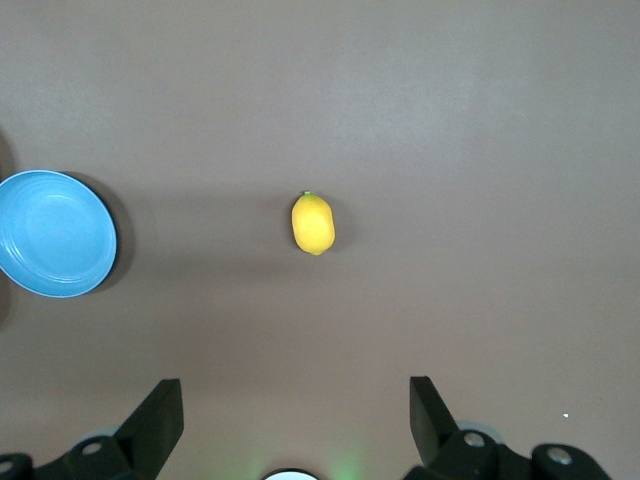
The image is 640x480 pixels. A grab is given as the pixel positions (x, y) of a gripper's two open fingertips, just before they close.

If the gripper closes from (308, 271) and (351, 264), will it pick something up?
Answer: No

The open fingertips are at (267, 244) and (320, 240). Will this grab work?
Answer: No

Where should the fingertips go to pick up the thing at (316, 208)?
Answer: [[287, 227], [339, 218]]

